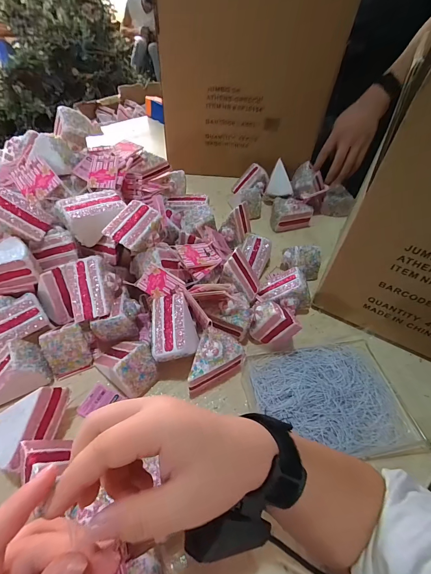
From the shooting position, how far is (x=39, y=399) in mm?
330

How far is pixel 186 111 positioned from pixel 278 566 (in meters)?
0.85

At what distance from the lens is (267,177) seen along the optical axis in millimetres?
766

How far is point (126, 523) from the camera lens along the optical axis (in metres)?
0.15

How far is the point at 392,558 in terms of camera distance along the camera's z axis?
0.22 m

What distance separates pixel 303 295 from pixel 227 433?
0.35m

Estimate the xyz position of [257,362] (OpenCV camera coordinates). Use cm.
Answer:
(6.4, 11.7, 45.7)

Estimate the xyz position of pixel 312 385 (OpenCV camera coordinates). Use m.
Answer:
(0.135, 0.138, 0.413)

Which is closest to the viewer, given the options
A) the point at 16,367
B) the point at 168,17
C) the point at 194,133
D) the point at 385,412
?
the point at 16,367

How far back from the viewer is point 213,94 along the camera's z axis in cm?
70.4

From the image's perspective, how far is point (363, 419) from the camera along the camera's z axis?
0.40m

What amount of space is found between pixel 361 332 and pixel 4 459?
523mm

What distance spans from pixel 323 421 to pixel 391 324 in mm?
206

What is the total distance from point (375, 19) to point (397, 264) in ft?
2.68

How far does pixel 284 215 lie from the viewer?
0.67 metres

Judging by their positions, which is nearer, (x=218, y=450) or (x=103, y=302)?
(x=218, y=450)

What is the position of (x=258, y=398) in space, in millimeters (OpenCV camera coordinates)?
(58, 152, 405)

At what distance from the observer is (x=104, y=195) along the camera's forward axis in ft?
1.49

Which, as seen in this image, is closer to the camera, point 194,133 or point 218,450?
point 218,450

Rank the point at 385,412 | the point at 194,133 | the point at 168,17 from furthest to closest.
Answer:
the point at 194,133, the point at 168,17, the point at 385,412

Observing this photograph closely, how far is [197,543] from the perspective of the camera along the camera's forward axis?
0.20 meters

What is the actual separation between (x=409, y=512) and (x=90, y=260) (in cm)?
44.5

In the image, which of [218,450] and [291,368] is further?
[291,368]
